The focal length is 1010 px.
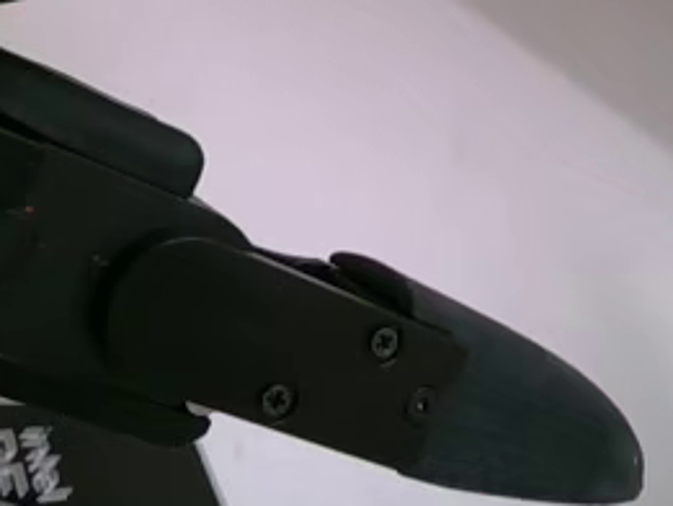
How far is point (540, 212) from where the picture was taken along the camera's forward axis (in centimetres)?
41.2

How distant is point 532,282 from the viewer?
375 millimetres

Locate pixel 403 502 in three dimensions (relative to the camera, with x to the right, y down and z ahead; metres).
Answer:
(0.016, 0.063, 0.273)

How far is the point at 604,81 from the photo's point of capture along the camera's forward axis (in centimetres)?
53.0

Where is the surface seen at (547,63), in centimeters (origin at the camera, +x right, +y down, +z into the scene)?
(10.7, -9.7, 52.0)

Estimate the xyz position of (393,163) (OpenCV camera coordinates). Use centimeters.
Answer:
(2.0, -3.3, 37.7)

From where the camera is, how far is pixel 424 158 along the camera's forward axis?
1.285 ft

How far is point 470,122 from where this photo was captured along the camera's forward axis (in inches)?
16.94

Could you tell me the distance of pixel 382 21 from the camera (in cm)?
44.2

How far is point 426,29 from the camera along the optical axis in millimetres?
461

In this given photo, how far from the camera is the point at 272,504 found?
0.815ft

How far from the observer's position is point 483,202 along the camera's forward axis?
0.394 metres
